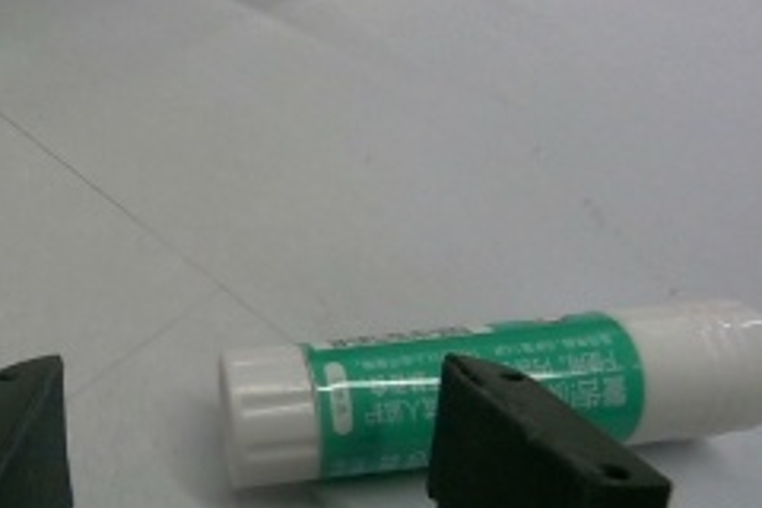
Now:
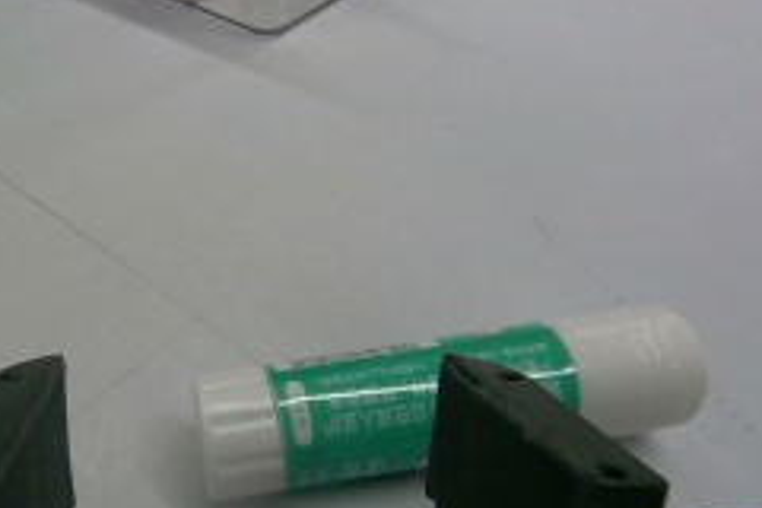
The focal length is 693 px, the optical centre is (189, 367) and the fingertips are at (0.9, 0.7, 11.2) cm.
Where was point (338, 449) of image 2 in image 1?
[379, 439]
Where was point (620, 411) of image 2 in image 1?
[690, 410]
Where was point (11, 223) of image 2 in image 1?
[21, 174]
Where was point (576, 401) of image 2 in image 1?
[640, 399]
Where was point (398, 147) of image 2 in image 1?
[440, 114]
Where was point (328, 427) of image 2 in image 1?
[370, 415]
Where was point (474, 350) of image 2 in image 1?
[532, 340]
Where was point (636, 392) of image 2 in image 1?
[708, 391]
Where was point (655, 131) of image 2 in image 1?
[716, 111]
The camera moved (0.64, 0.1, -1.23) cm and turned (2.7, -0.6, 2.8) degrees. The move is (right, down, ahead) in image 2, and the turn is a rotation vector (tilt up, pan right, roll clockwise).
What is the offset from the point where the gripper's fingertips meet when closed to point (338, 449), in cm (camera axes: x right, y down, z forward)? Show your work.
In image 1: (379, 439)
Lens distortion: small
Corrected for the turn = (379, 439) rotated by (-2.7, 0.6, -2.8) degrees = (392, 463)
Parallax in x = 392 - 338 = 54 px
Pixels from centre = 392 - 189 = 203 px
Depth = (focal length * move right - pixels from centre * move ahead) / parallax = (693 * 0.64 - 203 * (-1.23)) / 54 = (443.52 - (-249.69)) / 54 = 693.21 / 54 = 12.8 cm
Right of the camera = (x - centre x) * depth / focal length = (338 - 189) * 12.8 / 693 = 2.8 cm
Down from the camera = (y - centre y) * depth / focal length = (449 - 367) * 12.8 / 693 = 1.5 cm
Offset = (right, down, depth) - fingertips = (2.8, 1.5, 12.8) - (0.9, 0.7, 11.2) = (1.9, 0.8, 1.6) cm
Between the fingers? maybe
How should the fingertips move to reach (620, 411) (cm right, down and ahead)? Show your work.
In image 1: (690, 410)
Lens distortion: small
Corrected for the turn = (690, 410) rotated by (-2.7, 0.6, -2.8) degrees = (705, 418)
Parallax in x = 705 - 620 = 85 px
Pixels from centre = 705 - 189 = 516 px
Depth = (focal length * move right - pixels from centre * move ahead) / parallax = (693 * 0.64 - 516 * (-1.23)) / 85 = (443.52 - (-634.68)) / 85 = 1078.2 / 85 = 12.7 cm
Right of the camera = (x - centre x) * depth / focal length = (620 - 189) * 12.7 / 693 = 7.9 cm
Down from the camera = (y - centre y) * depth / focal length = (411 - 367) * 12.7 / 693 = 0.8 cm
Offset = (right, down, depth) - fingertips = (7.9, 0.8, 12.7) - (0.9, 0.7, 11.2) = (7.0, 0.1, 1.5) cm
Between the fingers? no
